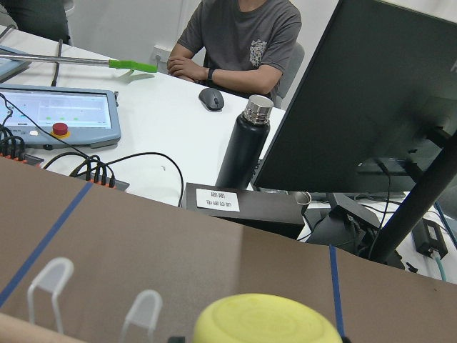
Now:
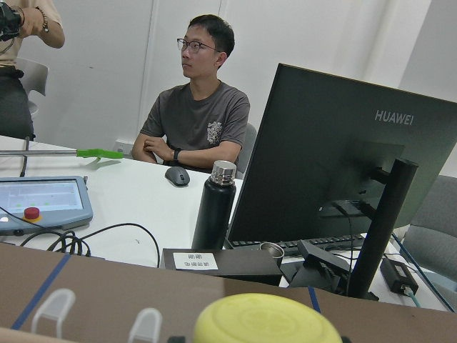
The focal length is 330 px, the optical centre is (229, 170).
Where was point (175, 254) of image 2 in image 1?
[198, 190]
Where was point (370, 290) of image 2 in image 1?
[395, 249]
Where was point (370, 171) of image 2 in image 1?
[428, 130]
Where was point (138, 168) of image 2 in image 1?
[171, 85]
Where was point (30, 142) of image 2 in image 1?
[63, 46]
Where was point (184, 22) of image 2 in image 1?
out of view
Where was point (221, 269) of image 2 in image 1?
[243, 212]
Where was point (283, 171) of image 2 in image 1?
[324, 122]
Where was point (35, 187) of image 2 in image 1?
[65, 99]
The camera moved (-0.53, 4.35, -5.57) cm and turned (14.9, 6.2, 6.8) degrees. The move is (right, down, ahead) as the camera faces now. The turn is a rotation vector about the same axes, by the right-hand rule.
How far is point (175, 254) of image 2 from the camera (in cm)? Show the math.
Match in image 1: (198, 190)
Lens distortion: small
Without the rotation = (198, 190) rotated by (-14.9, -6.2, -6.8) degrees = (167, 287)
Disparity in y = 287 − 254 = 33 px
Pixels from centre = 287 − 170 = 117 px
Depth = (focal length × move down − pixels from centre × move ahead) / disparity = (330 × 4.35 − 117 × (-5.57)) / 33 = (1435.5 − (-651.69)) / 33 = 2087.19 / 33 = 63.2 cm
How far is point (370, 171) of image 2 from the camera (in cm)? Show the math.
Match in image 1: (428, 130)
Lens distortion: small
Without the rotation = (428, 130) rotated by (-14.9, -6.2, -6.8) degrees = (380, 196)
Disparity in y = 196 − 171 = 25 px
Pixels from centre = 196 − 170 = 26 px
Depth = (focal length × move down − pixels from centre × move ahead) / disparity = (330 × 4.35 − 26 × (-5.57)) / 25 = (1435.5 − (-144.82)) / 25 = 1580.32 / 25 = 63.2 cm
